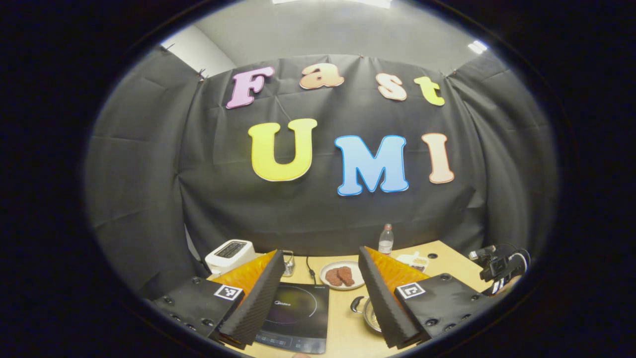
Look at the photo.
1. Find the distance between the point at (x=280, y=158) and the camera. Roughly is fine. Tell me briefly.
I'd say 76 cm.
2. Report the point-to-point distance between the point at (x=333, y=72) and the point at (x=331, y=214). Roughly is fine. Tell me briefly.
I'd say 92 cm.
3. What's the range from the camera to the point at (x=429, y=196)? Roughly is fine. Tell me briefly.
The camera is 69 cm from the point at (x=429, y=196).
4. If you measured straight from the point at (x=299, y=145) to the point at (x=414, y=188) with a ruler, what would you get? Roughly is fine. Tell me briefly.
They're about 63 cm apart.
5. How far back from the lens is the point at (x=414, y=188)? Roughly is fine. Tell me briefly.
That's 70 cm.
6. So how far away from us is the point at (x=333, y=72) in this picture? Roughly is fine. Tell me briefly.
Depth: 75 cm.
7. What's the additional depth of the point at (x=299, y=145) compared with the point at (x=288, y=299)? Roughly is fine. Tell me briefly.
Close to 35 cm.
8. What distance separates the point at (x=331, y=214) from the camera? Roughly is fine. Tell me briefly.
The depth is 74 cm.
